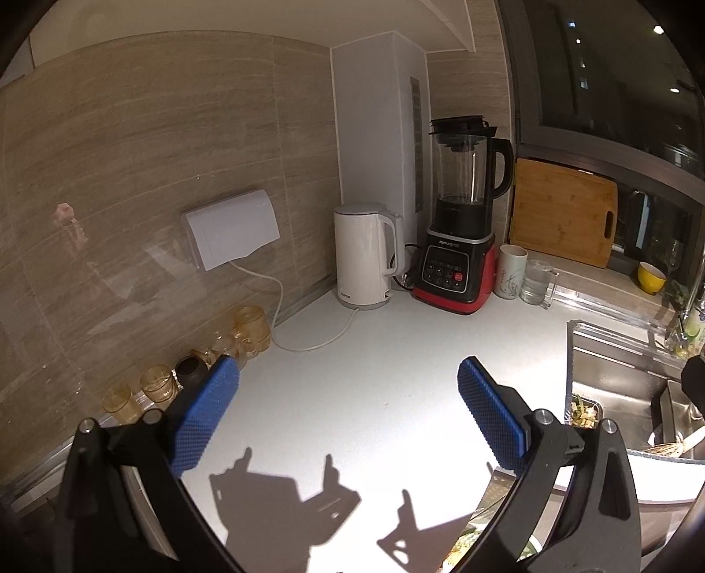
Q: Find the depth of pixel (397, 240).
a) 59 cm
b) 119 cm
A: a
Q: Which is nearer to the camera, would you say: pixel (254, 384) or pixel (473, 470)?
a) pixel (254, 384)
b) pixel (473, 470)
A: b
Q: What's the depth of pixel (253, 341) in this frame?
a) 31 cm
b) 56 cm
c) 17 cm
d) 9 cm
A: b
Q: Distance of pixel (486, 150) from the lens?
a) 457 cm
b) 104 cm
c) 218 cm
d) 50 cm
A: d
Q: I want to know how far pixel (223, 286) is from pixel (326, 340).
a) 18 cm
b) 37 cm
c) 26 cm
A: c
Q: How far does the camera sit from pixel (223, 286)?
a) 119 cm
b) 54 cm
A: b
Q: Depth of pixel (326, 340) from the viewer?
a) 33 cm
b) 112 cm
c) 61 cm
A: c
